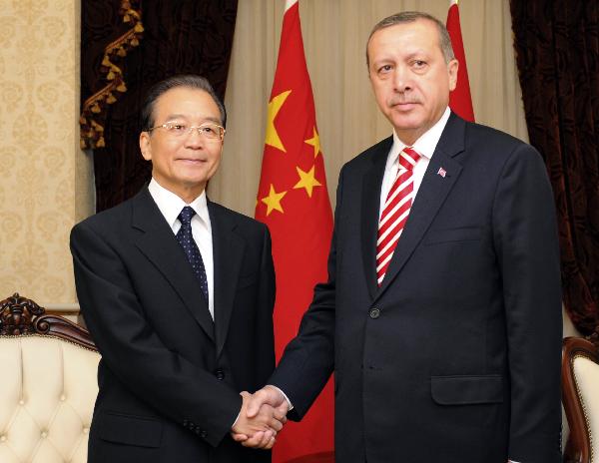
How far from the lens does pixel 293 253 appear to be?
3.73 m

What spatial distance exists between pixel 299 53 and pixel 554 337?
2.40 m

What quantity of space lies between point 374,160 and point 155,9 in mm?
2298

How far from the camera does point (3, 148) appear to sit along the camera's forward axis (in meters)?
3.65

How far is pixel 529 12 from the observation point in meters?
4.24

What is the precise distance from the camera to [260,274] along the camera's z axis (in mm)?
2283

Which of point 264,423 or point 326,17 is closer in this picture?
point 264,423

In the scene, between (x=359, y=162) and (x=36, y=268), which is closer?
(x=359, y=162)

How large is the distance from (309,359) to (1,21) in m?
2.36

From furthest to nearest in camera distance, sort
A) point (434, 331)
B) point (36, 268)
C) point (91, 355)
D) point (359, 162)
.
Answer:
point (36, 268) > point (91, 355) > point (359, 162) > point (434, 331)

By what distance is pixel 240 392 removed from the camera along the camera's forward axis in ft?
6.92

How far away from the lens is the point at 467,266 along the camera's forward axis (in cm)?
189

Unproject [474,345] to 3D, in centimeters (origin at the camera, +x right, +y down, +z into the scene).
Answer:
(41, 26, 187)

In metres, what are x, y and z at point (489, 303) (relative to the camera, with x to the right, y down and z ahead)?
(0.45, 0.17, 1.89)

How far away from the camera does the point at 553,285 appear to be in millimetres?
1848

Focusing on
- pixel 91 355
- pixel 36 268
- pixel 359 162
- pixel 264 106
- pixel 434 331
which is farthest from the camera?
pixel 264 106

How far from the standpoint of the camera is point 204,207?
2.29 metres

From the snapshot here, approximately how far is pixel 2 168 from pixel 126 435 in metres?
2.05

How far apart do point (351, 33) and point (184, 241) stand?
2.49m

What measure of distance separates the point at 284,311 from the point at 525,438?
197 cm

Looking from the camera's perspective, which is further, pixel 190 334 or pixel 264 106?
pixel 264 106

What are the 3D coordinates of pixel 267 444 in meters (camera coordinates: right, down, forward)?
(-0.08, 0.55, 2.09)

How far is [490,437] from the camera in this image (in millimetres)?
1858
